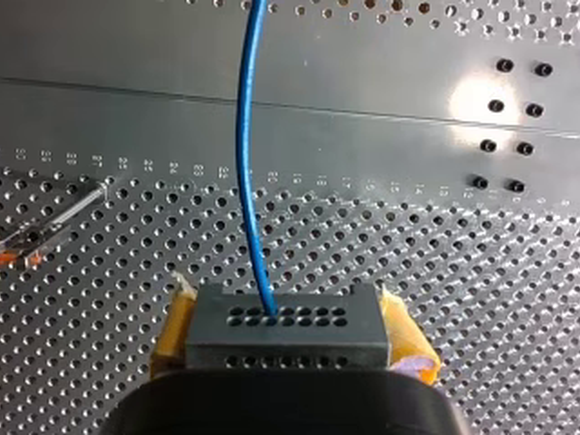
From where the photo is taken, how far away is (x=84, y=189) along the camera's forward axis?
1.441 feet

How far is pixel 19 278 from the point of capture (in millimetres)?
458

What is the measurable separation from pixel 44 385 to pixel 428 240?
1.194ft

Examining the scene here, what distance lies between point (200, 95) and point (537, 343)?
36.2 centimetres

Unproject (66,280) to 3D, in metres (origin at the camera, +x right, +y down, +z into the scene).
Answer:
(-0.190, 0.053, 0.460)

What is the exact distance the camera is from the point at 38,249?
29.5 cm

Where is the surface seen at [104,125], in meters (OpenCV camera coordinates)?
(-0.145, -0.071, 0.426)

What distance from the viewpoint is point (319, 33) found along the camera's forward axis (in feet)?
1.352

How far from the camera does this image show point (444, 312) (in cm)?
48.1

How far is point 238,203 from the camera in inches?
17.57

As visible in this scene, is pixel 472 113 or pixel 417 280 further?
pixel 417 280

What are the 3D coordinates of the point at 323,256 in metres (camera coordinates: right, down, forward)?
(0.028, 0.033, 0.461)

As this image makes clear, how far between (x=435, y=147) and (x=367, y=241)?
94mm

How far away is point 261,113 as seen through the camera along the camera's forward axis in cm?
42.7

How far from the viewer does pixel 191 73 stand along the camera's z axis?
1.369ft

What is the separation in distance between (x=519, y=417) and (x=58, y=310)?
429 mm

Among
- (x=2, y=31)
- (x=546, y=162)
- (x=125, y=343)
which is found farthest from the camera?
(x=125, y=343)

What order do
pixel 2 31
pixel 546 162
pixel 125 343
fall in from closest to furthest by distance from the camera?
pixel 2 31
pixel 546 162
pixel 125 343

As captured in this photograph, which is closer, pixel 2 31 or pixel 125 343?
pixel 2 31

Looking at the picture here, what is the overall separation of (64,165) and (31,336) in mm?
157

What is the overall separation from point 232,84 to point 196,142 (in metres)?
0.053

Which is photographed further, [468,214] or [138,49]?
[468,214]

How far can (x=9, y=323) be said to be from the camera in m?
0.469
